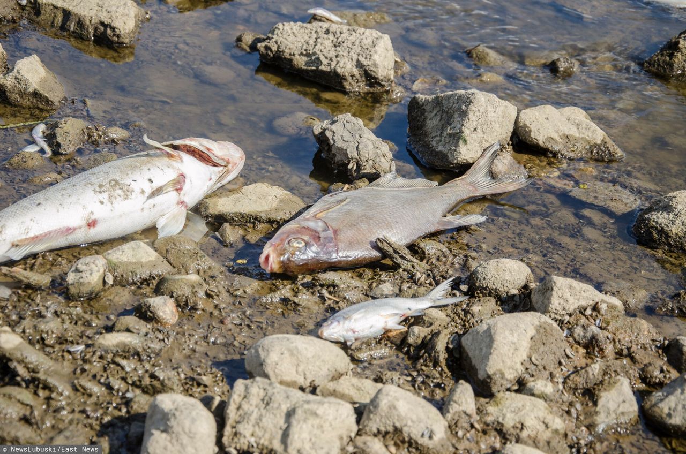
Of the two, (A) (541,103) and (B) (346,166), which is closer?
(B) (346,166)

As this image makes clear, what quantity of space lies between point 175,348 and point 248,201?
2.36m

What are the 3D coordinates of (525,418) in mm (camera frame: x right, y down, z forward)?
(1374, 1446, 4555)

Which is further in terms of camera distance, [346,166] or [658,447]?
[346,166]

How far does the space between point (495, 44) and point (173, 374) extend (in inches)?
391

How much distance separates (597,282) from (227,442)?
4.39 meters

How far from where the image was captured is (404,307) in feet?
18.3

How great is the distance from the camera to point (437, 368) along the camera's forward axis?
5.21 metres

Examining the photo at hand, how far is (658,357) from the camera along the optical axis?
5.46 metres

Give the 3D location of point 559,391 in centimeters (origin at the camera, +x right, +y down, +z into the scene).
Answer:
(178, 136, 498)

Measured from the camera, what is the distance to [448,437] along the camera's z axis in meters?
4.45

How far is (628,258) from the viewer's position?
22.9 feet

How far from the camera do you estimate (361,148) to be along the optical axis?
25.9 feet

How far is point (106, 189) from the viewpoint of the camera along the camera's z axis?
6.29m

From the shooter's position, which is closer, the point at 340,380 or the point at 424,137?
the point at 340,380

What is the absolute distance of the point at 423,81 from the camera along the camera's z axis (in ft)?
35.1

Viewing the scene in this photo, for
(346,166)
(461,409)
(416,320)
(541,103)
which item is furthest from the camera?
(541,103)

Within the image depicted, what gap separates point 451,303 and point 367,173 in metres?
2.57

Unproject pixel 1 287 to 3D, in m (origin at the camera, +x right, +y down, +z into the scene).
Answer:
(-3.12, 0.55, 5.52)

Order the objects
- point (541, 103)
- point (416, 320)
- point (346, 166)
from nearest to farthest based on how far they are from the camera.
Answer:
1. point (416, 320)
2. point (346, 166)
3. point (541, 103)

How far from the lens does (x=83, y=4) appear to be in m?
11.0

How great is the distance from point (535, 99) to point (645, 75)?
8.91 feet

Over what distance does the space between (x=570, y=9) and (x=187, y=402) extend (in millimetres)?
13047
